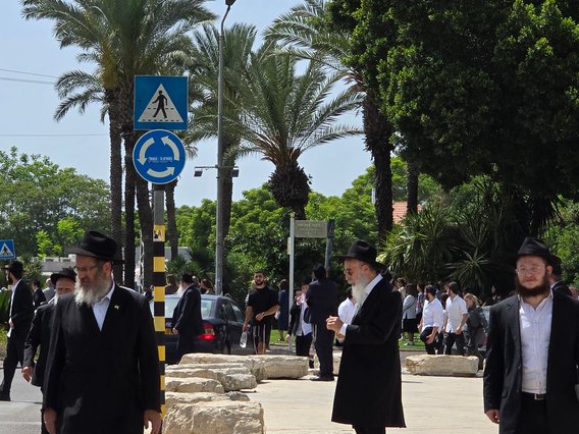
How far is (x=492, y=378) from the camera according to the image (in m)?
7.32

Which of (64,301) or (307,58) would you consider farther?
(307,58)

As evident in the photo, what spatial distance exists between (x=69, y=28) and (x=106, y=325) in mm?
34788

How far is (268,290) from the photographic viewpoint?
27240 mm

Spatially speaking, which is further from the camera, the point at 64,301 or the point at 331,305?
the point at 331,305

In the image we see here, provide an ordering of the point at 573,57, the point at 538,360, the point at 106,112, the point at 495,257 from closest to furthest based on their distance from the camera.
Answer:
the point at 538,360
the point at 573,57
the point at 495,257
the point at 106,112

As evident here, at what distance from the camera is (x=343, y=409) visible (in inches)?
371

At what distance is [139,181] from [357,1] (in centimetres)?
1657

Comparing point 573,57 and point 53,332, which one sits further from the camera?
point 573,57

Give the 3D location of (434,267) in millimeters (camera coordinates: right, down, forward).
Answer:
(3740, 1300, 36355)

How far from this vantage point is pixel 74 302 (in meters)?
7.42

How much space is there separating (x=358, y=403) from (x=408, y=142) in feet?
60.5

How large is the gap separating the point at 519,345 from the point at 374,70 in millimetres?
21499

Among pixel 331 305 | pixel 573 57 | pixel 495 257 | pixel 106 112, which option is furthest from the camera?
pixel 106 112

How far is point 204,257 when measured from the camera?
240 feet

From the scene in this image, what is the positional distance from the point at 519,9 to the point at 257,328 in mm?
8007

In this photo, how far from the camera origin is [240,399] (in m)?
13.6

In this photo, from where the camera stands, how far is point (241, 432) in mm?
11963

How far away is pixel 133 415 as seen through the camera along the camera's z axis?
24.1ft

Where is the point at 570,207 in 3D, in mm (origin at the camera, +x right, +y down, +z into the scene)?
(8622, -304, 43509)

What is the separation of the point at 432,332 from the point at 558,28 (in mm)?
6644

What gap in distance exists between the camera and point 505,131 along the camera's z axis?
85.5 feet

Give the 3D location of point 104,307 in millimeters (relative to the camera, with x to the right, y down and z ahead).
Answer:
(-983, 480, 7390)
